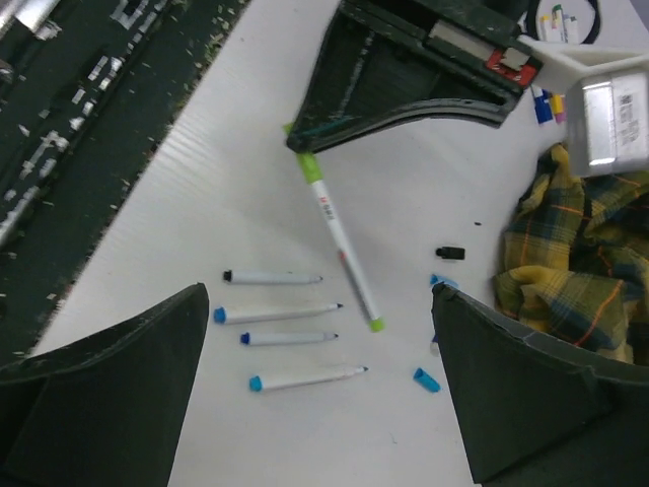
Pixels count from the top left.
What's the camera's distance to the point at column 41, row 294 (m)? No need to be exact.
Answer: 0.25 metres
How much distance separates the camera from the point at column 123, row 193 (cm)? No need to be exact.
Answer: 28 centimetres
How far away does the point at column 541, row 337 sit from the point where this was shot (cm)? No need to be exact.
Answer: 9 centimetres
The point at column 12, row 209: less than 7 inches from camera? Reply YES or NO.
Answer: NO
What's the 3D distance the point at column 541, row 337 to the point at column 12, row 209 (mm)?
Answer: 284 millimetres
